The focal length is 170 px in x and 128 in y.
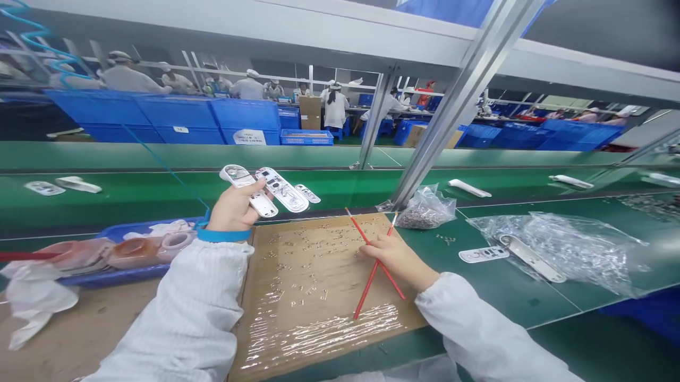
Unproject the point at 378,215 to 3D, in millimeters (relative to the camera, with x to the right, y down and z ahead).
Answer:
(117, 105, 505)

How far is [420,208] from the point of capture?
0.445 m

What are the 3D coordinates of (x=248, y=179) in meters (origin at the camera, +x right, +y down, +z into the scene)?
(-0.165, -0.025, 0.297)

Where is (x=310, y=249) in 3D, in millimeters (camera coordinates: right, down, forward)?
(-70, 182, 382)

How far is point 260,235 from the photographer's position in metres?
0.402

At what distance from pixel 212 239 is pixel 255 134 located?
1.875m

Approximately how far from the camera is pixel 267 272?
328 millimetres

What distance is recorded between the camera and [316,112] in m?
2.753

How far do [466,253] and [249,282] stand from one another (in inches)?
19.73

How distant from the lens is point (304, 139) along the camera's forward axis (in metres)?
1.891

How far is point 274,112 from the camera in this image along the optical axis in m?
1.656

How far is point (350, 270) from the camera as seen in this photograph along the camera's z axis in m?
0.346

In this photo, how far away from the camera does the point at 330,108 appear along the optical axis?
323.7 cm

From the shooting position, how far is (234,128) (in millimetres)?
1651
